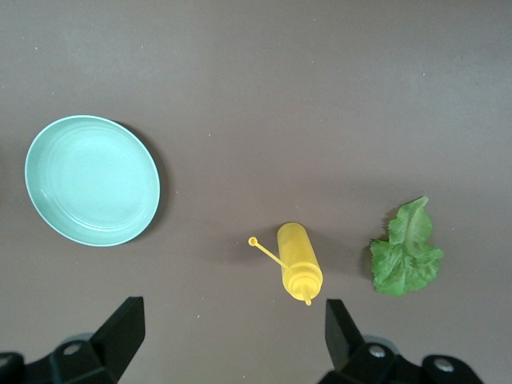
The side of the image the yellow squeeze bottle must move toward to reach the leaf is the right.
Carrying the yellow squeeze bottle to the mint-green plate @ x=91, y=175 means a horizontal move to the left in the frame.
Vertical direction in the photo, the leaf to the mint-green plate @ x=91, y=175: up.
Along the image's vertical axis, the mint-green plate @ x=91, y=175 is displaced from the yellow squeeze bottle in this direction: up.
